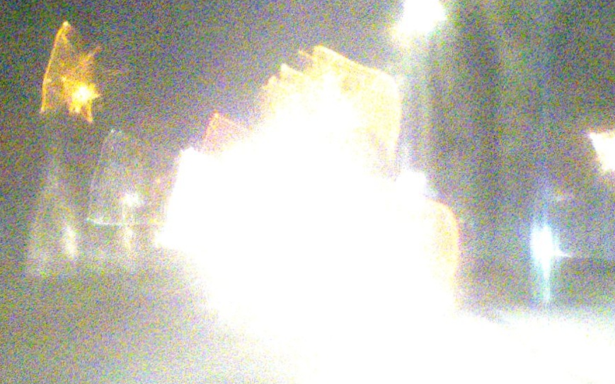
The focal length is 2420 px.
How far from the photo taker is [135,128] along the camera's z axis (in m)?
56.4

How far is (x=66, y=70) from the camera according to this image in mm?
44566

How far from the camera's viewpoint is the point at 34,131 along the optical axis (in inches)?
1757

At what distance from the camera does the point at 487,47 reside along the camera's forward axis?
4952 centimetres

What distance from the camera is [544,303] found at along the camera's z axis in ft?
115

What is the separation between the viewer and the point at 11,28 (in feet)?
144
